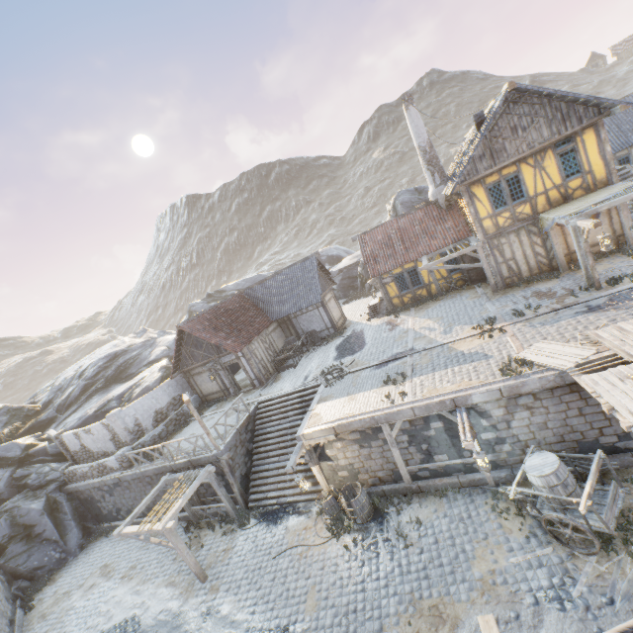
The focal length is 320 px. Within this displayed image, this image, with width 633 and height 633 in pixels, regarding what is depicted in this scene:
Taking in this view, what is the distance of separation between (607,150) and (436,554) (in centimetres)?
1769

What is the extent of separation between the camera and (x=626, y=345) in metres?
8.87

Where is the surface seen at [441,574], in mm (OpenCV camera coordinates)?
(3592, 7397, 9086)

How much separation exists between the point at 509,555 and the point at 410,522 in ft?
10.1

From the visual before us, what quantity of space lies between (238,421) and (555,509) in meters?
13.4

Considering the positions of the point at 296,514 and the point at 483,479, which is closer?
the point at 483,479

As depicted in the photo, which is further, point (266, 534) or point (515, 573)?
point (266, 534)

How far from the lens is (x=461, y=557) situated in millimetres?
9242

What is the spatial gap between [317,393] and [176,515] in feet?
25.4

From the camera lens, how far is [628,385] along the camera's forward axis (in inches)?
302

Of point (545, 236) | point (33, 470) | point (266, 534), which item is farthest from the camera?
point (33, 470)

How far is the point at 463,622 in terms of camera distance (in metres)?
7.89

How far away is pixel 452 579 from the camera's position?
885 cm

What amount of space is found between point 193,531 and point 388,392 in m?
12.3

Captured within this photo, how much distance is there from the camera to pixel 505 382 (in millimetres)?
10172

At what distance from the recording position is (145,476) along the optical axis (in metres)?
17.7

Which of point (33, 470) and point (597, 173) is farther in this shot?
point (33, 470)

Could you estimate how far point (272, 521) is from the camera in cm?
1402

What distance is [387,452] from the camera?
12.2 meters

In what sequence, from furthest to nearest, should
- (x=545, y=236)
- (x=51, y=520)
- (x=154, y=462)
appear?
(x=51, y=520), (x=154, y=462), (x=545, y=236)

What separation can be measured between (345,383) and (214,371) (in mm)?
10293

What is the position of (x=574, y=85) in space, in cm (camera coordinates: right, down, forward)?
(6080, -5450, 7469)

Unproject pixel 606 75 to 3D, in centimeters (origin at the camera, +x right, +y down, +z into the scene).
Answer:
(6942, -5759, 7569)
